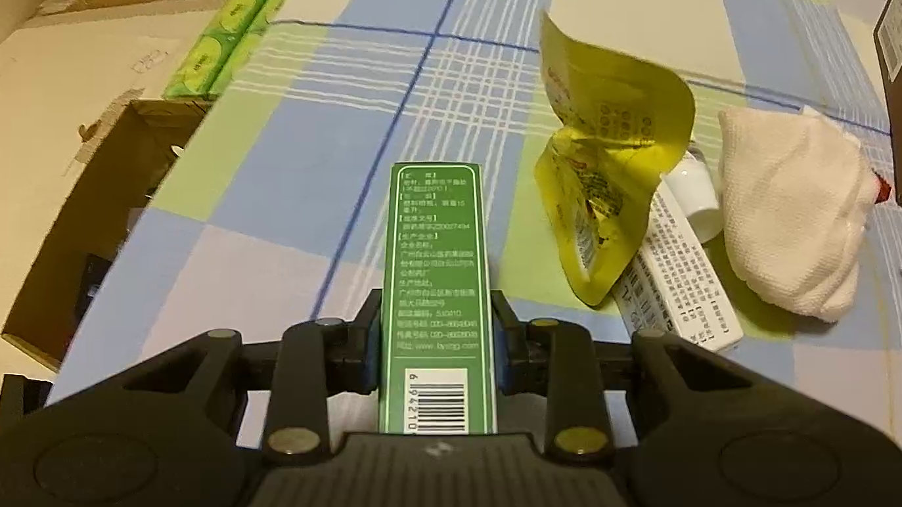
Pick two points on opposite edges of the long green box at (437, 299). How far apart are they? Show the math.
Real span: about 2.8 cm
Edge pixels: (382, 299), (490, 299)
Span in pixels = 490 - 382 = 108 px
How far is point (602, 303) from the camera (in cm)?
20.3
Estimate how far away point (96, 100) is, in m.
0.741
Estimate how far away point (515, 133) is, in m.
0.266
